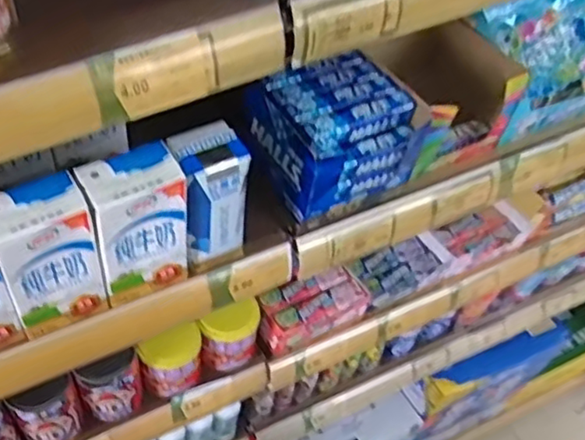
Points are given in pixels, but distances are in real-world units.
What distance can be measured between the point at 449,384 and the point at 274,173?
63.8 centimetres

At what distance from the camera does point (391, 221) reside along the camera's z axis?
565 millimetres

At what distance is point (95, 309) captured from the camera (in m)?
0.440

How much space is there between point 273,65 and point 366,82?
12.1 cm

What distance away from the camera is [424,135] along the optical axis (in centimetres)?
52.8

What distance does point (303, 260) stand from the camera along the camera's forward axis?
53.4 cm

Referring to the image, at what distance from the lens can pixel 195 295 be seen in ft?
1.620

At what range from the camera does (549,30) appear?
2.125 feet

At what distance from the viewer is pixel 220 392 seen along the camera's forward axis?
0.646 meters

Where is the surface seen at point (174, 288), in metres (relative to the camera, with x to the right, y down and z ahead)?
(-0.095, 0.054, 0.481)

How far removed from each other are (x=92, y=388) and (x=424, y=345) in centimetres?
54.1

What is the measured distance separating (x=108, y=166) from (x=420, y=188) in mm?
283

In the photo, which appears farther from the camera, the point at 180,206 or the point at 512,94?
the point at 512,94

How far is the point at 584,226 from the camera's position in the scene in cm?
85.8

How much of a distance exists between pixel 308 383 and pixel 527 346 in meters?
0.475

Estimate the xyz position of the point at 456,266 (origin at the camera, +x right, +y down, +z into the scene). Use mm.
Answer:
(178, 58, 756)

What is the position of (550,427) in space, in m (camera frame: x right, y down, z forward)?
(0.589, 0.496, 1.540)

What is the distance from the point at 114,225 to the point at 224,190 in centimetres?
8.1

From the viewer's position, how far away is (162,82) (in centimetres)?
38.9
